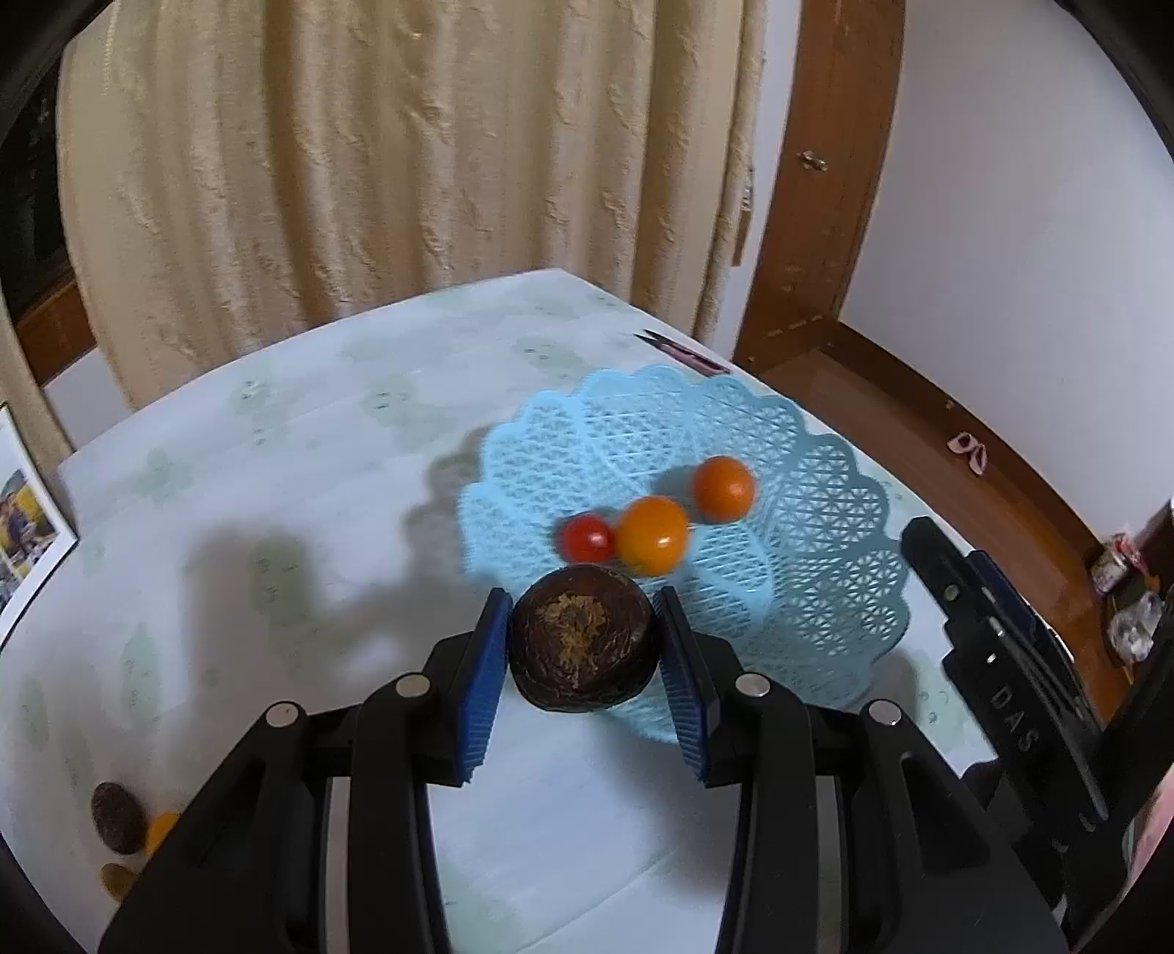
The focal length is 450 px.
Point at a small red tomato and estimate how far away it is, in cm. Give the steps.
Pixel: (588, 537)
Edge pixels: (554, 538), (614, 538)
Span in the image = 614 - 554 = 60 px
True span: about 3.0 cm
Depth = focal length * true span / span in the image = 450 * 3.0 / 60 = 22.5 cm
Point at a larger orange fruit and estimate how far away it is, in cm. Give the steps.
Pixel: (652, 544)
Edge pixels: (620, 518), (684, 554)
Span in the image = sqrt((684 - 620)^2 + (554 - 518)^2) = 73 px
True span: about 3.6 cm
Depth = focal length * true span / span in the image = 450 * 3.6 / 73 = 22.2 cm
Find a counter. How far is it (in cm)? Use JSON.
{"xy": [295, 514], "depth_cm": 23.9}
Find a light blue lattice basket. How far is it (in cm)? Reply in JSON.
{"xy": [821, 588], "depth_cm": 20.9}
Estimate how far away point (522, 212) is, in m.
0.669
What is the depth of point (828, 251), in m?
1.561
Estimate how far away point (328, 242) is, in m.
0.437
